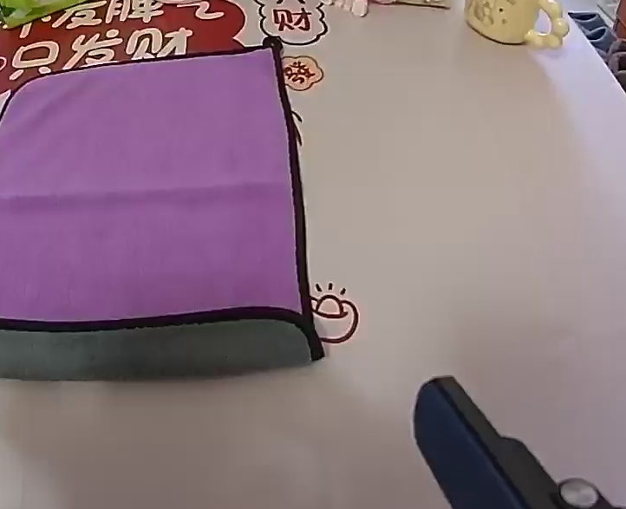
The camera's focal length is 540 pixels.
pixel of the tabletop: <504, 186>
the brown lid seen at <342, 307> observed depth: not found
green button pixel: not in the image
